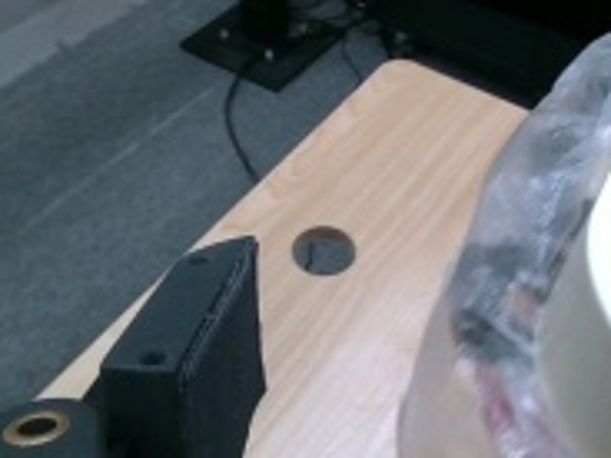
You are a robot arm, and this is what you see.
depth order pixel [386, 224] vs pixel [44, 343] - farther	Pixel [44, 343].
pixel [300, 38] or pixel [74, 439] nearer camera	Pixel [74, 439].
camera depth of pixel [101, 74]	173.7 centimeters.
